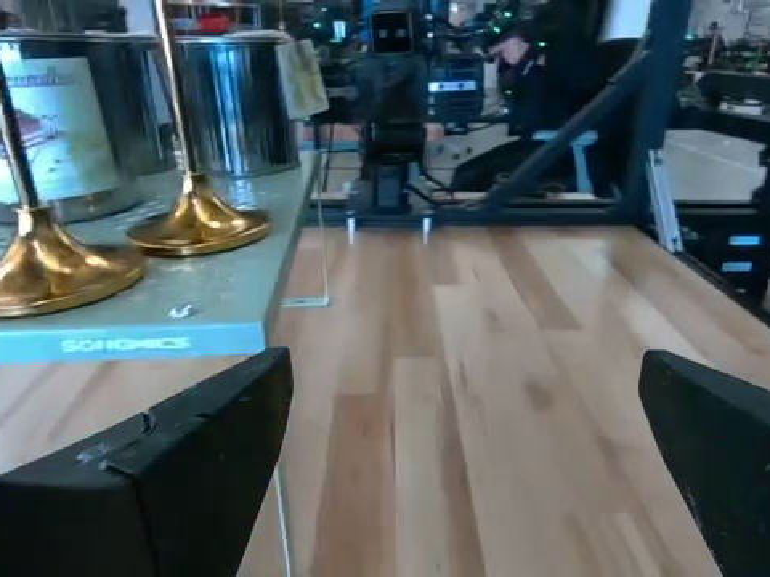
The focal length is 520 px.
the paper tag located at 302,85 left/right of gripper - left
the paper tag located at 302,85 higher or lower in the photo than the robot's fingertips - higher
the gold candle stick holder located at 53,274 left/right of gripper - left
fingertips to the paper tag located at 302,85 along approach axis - 12 in
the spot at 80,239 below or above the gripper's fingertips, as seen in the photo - above
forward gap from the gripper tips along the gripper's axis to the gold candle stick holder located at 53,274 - 3 in
